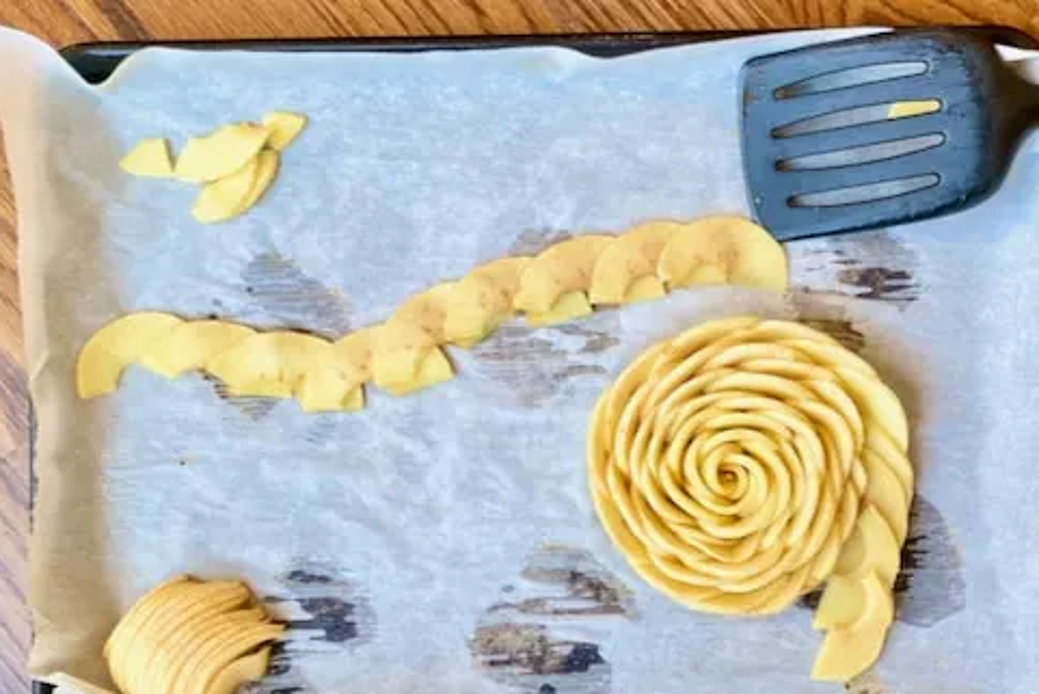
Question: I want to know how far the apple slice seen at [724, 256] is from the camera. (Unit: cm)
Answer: Roughly 88.5 cm.

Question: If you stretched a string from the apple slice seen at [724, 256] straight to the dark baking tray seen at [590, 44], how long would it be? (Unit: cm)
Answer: About 11.1 cm apart.

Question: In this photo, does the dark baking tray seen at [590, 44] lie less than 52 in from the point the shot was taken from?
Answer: Yes.

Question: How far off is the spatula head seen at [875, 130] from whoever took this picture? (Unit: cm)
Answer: 85.5 cm, roughly.

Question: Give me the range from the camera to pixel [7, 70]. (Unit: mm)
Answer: 873 mm.

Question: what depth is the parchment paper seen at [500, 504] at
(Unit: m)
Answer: I'd say 0.890 m.

